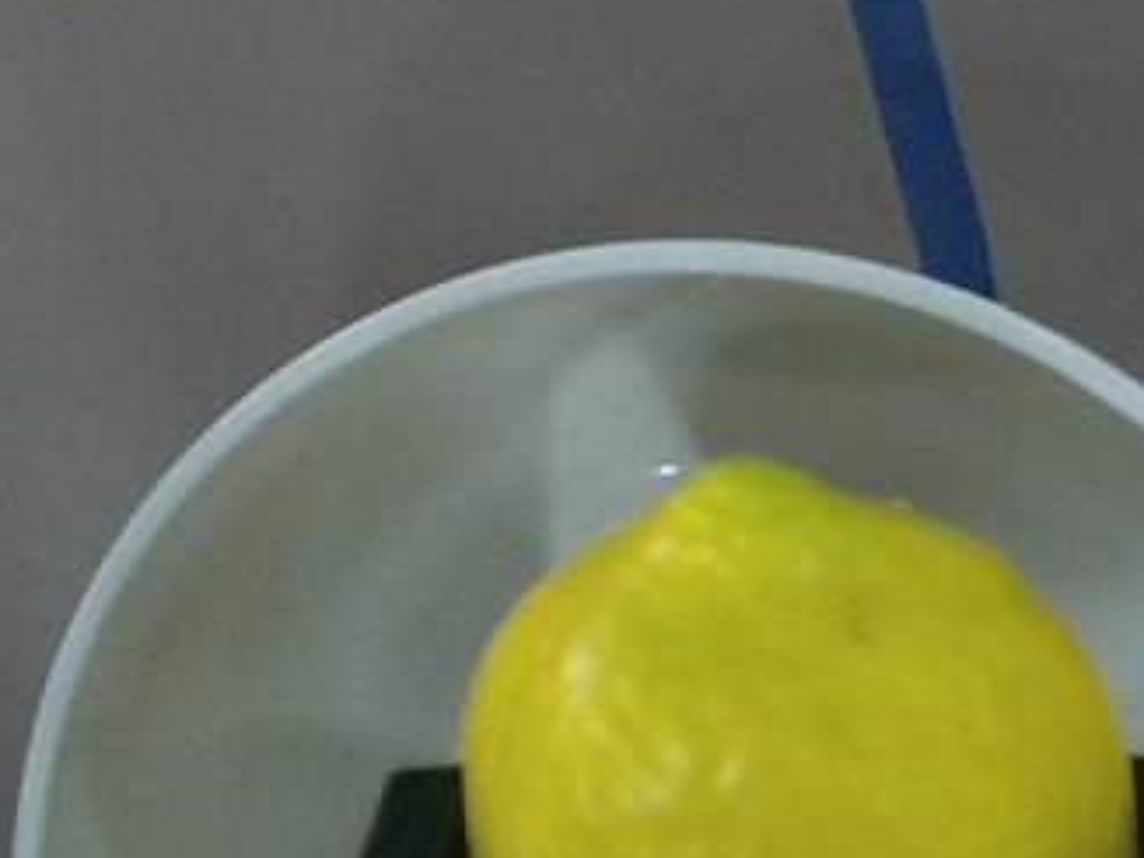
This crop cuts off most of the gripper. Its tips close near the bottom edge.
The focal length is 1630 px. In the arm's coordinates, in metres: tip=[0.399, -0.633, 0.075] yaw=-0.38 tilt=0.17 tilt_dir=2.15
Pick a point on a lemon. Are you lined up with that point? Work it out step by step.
Lemon: pixel (806, 789)
Going straight down, the gripper lands at: (789, 846)
Offset right in the image ~ 0.004 m
Offset up in the image ~ 0.012 m
Image right, in the arm's axes = (cos(yaw), sin(yaw)) = (cos(-0.38), sin(-0.38)) = (0.929, -0.371)
Image up, in the arm's axes = (-sin(yaw), cos(yaw)) = (0.371, 0.929)
Move = offset right * image right + offset up * image up = 0.004 * (0.929, -0.371) + 0.012 * (0.371, 0.929) = (0.008, 0.010) m
Target = tip + move = (0.399, -0.633) + (0.008, 0.010) = (0.407, -0.623) m
Length of the move = sqrt(0.008**2 + 0.010**2) = 0.013 m
Lined up (within 0.02 m)? 0.013 < 0.02, so yes
